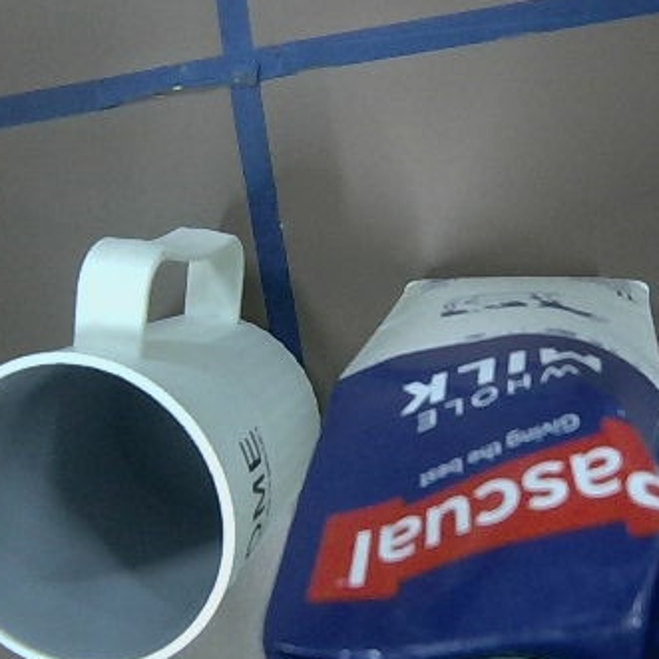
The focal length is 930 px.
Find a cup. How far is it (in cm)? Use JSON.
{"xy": [110, 472], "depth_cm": 30.5}
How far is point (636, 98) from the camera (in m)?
0.282
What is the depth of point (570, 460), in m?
0.137
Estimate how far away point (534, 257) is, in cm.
29.5
